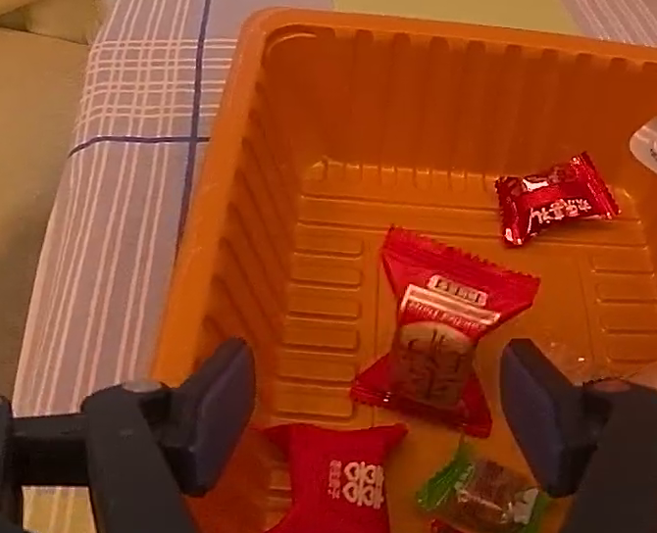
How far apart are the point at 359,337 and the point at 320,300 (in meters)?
0.022

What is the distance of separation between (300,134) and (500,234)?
9.8cm

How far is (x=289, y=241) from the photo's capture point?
302mm

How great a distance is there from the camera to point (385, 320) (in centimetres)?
28.7

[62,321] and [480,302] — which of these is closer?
[480,302]

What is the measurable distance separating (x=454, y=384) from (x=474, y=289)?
0.033m

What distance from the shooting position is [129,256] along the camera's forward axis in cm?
30.4

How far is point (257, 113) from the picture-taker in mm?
269

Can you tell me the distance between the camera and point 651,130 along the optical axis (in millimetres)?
205

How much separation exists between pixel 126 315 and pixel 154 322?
0.039 feet

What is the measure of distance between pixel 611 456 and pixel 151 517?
0.173 ft

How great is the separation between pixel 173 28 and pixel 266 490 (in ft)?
0.897

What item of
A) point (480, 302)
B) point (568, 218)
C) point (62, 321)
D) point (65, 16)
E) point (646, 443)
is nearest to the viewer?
point (646, 443)

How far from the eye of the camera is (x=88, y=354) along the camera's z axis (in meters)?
0.274

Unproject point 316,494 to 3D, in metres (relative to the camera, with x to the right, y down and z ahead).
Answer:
(-0.004, 0.068, 0.211)

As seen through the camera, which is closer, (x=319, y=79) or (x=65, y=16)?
(x=319, y=79)

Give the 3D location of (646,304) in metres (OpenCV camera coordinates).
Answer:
(0.135, 0.019, 0.293)

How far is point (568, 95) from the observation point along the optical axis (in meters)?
0.306

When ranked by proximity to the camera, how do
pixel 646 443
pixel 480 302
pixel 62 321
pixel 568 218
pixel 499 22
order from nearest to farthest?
pixel 646 443 < pixel 480 302 < pixel 62 321 < pixel 568 218 < pixel 499 22

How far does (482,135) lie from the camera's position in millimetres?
321

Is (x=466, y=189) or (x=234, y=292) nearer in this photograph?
(x=234, y=292)

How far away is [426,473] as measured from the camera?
0.244 metres

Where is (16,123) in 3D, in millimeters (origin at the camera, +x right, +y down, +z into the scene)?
(-391, -167, 841)
